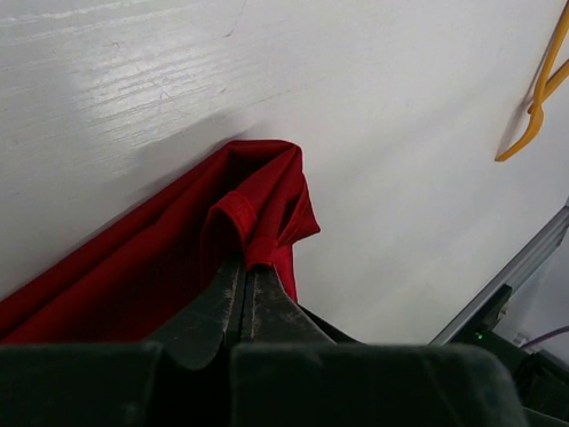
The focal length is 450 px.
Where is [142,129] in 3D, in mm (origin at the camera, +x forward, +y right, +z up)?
(128, -41, 24)

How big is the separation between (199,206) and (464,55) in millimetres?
180

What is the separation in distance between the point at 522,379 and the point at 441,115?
1.183 feet

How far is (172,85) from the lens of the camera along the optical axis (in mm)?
128

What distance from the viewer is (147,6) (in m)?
0.113

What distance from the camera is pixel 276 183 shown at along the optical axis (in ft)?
0.479

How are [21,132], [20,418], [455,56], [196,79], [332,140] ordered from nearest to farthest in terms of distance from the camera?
[20,418]
[21,132]
[196,79]
[332,140]
[455,56]

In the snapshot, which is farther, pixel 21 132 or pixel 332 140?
pixel 332 140

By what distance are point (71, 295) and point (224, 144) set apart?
68 mm

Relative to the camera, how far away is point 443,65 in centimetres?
23.4

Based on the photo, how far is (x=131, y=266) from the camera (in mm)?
136

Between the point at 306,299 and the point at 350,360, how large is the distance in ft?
0.685

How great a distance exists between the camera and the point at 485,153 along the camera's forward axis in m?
0.333

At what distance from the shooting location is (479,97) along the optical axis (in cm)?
28.2

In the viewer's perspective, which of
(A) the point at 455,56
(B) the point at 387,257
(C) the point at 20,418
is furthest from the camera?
(B) the point at 387,257

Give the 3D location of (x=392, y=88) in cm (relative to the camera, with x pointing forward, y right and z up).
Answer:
(20.9, 5.0, 5.8)

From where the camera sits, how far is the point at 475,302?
517mm

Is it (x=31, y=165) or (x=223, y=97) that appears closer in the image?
(x=31, y=165)

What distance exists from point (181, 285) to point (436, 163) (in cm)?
18.9

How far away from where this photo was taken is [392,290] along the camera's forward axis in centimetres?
32.2

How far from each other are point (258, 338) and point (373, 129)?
15.5 centimetres

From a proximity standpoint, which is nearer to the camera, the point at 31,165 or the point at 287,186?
the point at 31,165

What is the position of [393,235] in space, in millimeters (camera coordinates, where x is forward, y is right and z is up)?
(282, 68, -14)
